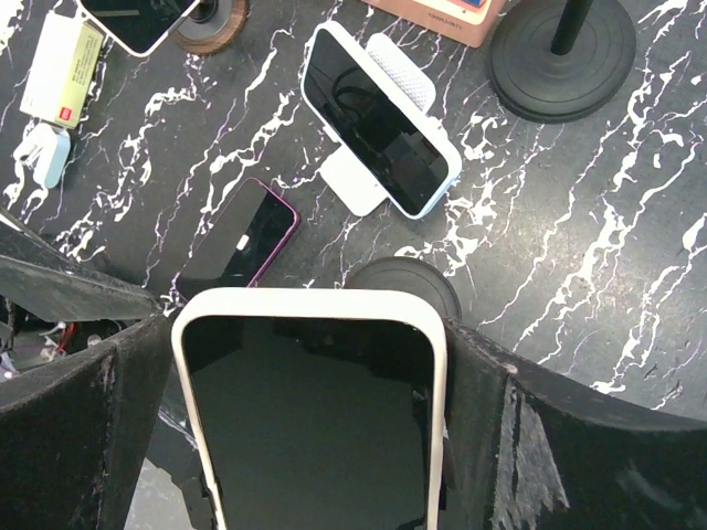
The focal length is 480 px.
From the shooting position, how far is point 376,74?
0.332 meters

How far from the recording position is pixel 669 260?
0.394 meters

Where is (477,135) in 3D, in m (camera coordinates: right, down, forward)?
(0.109, -0.115, 0.431)

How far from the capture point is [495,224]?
1.398ft

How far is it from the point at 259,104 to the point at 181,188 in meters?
0.121

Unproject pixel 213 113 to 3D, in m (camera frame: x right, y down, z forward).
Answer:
(-0.147, -0.159, 0.494)

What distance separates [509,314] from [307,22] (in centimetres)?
33.8

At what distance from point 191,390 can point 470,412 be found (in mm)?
78

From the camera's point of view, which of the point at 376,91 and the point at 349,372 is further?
the point at 376,91

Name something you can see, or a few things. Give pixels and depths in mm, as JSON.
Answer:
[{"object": "blue-cased phone", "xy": [380, 123], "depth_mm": 347}, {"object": "pink-cased phone", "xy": [236, 236], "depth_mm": 477}]

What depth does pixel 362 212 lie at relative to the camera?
44.7 cm

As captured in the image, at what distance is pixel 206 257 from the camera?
1.598 feet

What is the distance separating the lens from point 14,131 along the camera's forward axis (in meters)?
0.558

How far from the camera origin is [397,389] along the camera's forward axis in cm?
12.9

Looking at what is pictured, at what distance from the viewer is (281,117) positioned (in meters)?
0.475

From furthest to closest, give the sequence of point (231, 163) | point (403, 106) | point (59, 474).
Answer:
point (231, 163), point (403, 106), point (59, 474)

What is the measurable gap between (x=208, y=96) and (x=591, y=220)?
0.387m

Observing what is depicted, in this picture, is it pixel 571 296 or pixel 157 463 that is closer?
pixel 571 296
